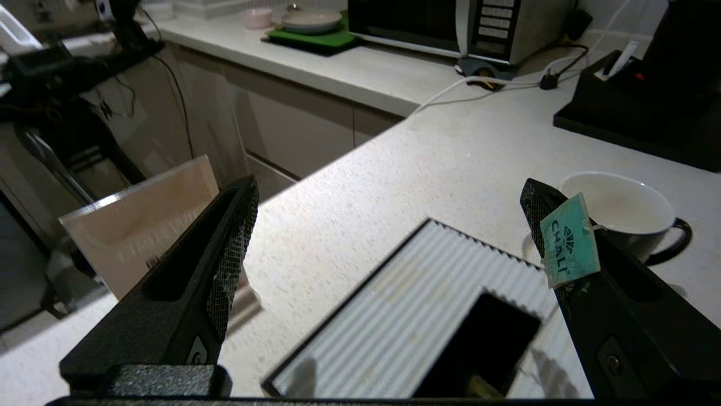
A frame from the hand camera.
Point (543, 157) or point (323, 378), which one's closer? Answer: Point (323, 378), it seems.
what is distance of point (177, 97) to the camera
Roughly is fine. Answer: Approximately 1446 mm.
What distance is point (45, 237) from the camera at? Roughly is fine. Answer: Estimated at 1404 mm.
Tell me how far it is between point (177, 97) and point (297, 380). Roughly is fine. Answer: The distance is about 1559 mm.
Work out how far point (297, 380) is from the camera's viewpoint. Roughly is fine. Answer: It's roughly 146 mm from the lens.
